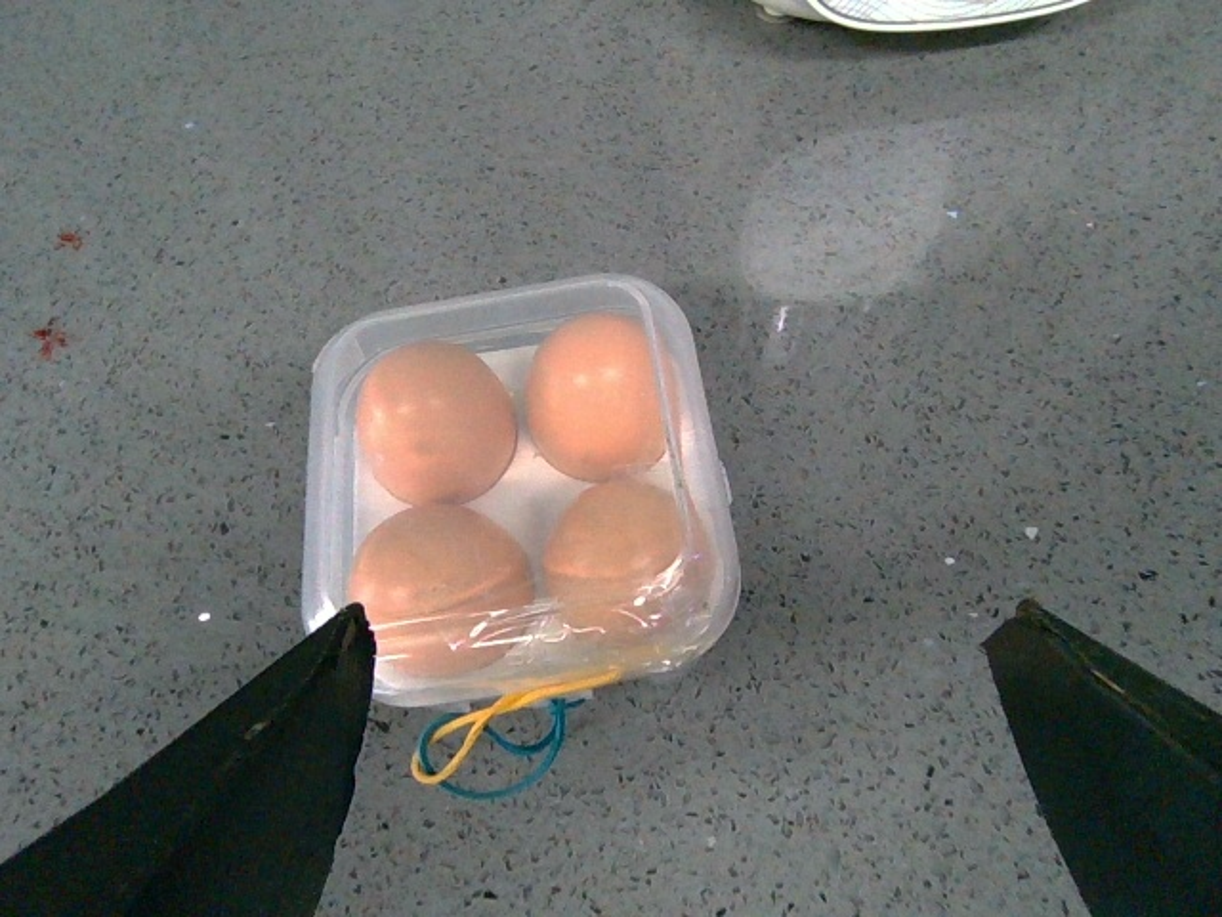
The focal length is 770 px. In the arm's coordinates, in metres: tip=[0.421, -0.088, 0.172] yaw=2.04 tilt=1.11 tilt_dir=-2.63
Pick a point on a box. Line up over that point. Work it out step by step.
Box: at (531, 644)
Spot straight below the gripper: (674, 798)
Offset right in the picture ≈ -0.032 m
Offset up in the picture ≈ 0.025 m
Picture right, in the arm's axes = (cos(yaw), sin(yaw)) = (cos(2.04), sin(2.04)) = (-0.452, 0.892)
Picture up, in the arm's axes = (-sin(yaw), cos(yaw)) = (-0.892, -0.452)
Move = offset right × picture right + offset up × picture up = -0.032 × (-0.452, 0.892) + 0.025 × (-0.892, -0.452) = (-0.008, -0.040) m
New position = tip + move = (0.421, -0.088) + (-0.008, -0.040) = (0.413, -0.128) m
Length of the move = √((-0.008)² + (-0.040)²) = 0.041 m
Lined up already (within 0.02 m)? 0.041 ≥ 0.02, so no
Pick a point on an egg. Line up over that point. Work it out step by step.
Egg: at (434, 411)
Spot straight below the gripper: (674, 798)
Offset right in the picture ≈ -0.056 m
Offset up in the picture ≈ 0.077 m
Picture right, in the arm's axes = (cos(yaw), sin(yaw)) = (cos(2.04), sin(2.04)) = (-0.452, 0.892)
Picture up, in the arm's axes = (-sin(yaw), cos(yaw)) = (-0.892, -0.452)
Move = offset right × picture right + offset up × picture up = -0.056 × (-0.452, 0.892) + 0.077 × (-0.892, -0.452) = (-0.043, -0.085) m
New position = tip + move = (0.421, -0.088) + (-0.043, -0.085) = (0.378, -0.173) m
Length of the move = √((-0.043)² + (-0.085)²) = 0.095 m
Lined up already (within 0.02 m)? 0.095 ≥ 0.02, so no
